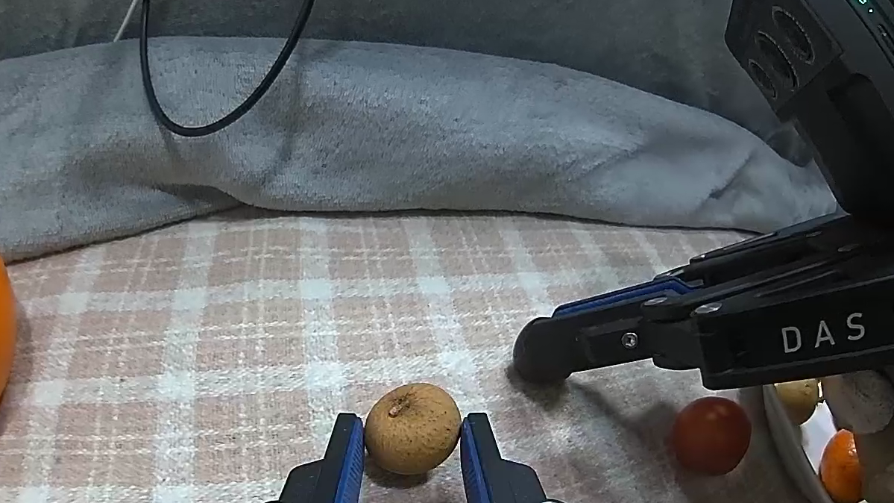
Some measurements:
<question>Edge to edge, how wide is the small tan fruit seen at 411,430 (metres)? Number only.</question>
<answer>0.025</answer>
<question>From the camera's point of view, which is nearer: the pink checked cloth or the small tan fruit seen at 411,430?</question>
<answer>small tan fruit</answer>
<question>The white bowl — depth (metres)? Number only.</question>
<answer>0.128</answer>
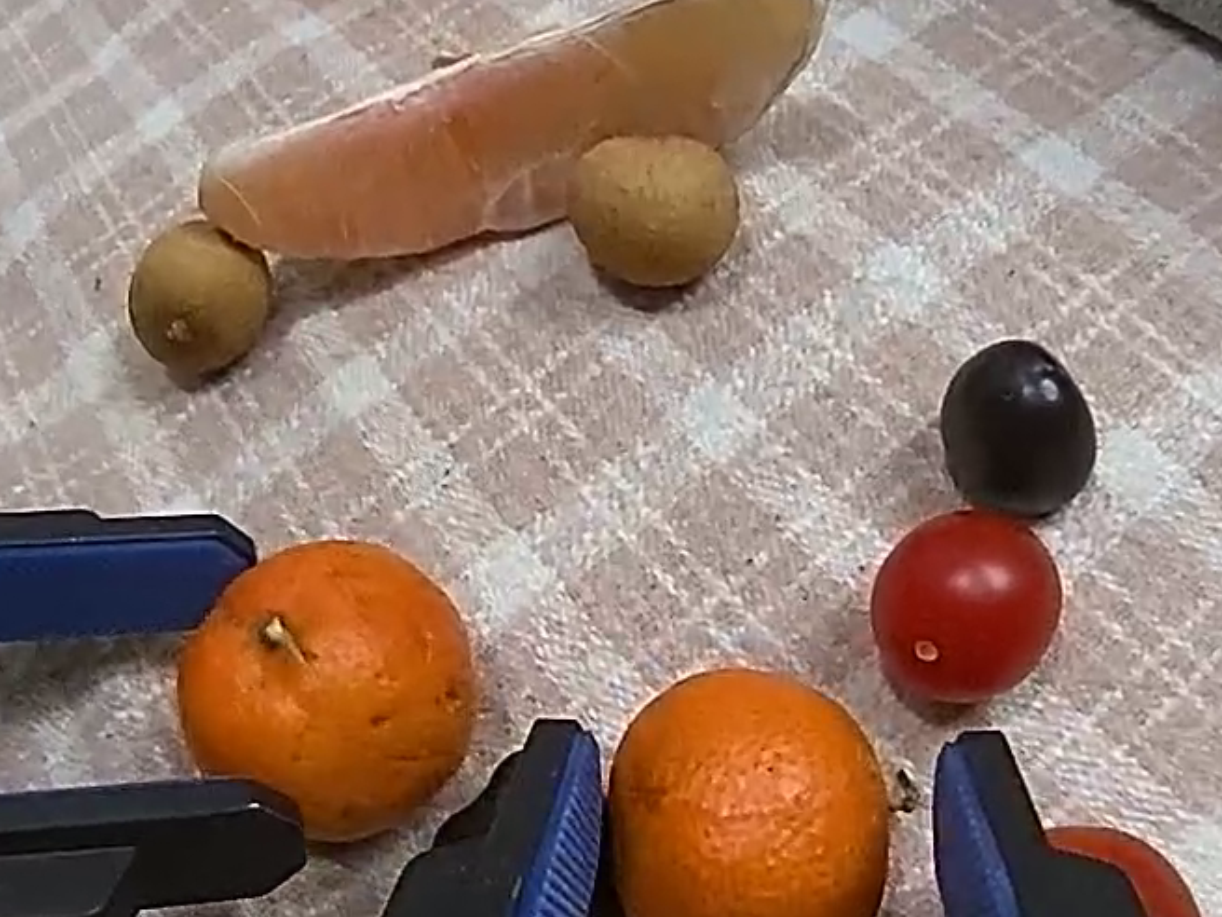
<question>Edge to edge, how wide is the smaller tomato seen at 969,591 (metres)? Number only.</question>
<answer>0.023</answer>
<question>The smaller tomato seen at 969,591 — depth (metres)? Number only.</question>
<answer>0.134</answer>
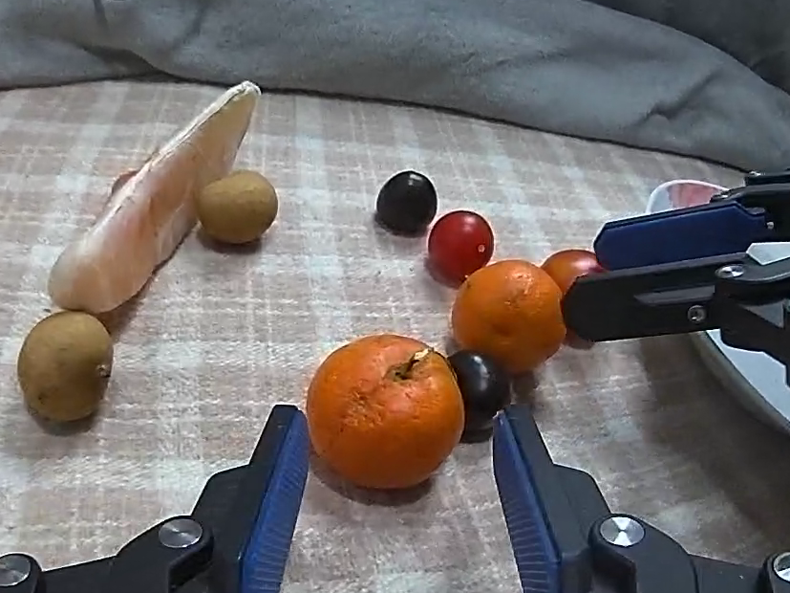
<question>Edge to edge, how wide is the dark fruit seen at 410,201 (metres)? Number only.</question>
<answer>0.023</answer>
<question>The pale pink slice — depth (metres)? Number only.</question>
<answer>0.163</answer>
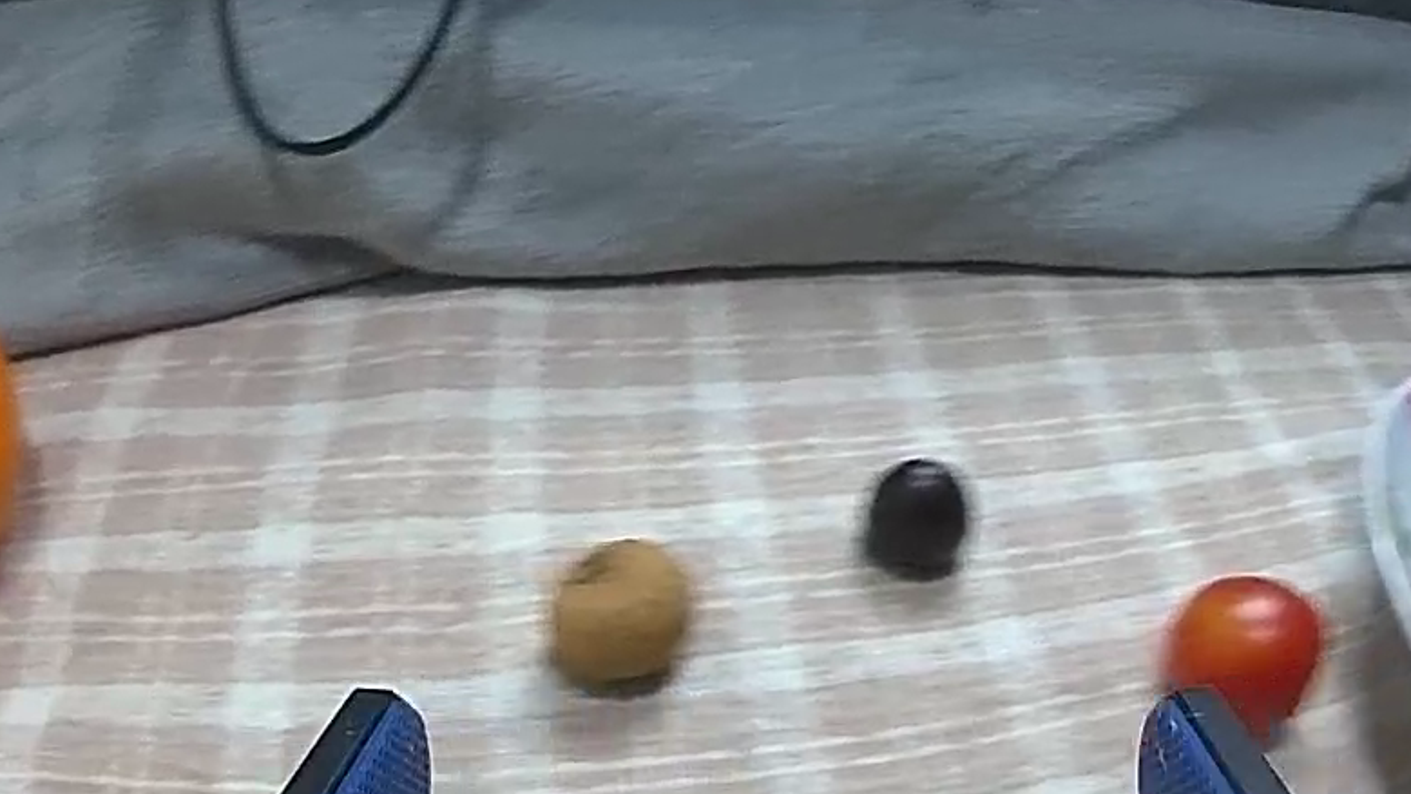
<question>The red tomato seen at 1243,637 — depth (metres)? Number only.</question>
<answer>0.196</answer>
